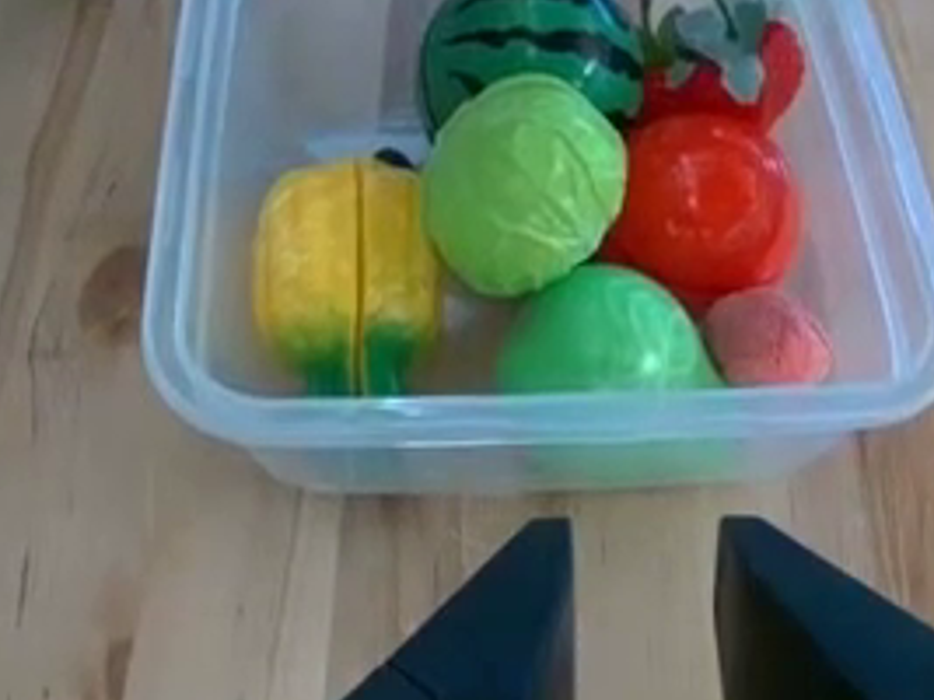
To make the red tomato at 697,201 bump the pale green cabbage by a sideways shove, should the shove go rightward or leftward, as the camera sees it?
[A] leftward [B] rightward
[A]
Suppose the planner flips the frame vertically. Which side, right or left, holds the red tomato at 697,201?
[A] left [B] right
[B]
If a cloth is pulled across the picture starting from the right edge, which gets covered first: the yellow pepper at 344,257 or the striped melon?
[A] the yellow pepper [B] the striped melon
[B]
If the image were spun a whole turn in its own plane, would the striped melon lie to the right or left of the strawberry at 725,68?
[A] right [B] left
[B]
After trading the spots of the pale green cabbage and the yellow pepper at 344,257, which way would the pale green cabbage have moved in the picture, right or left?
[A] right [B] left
[B]
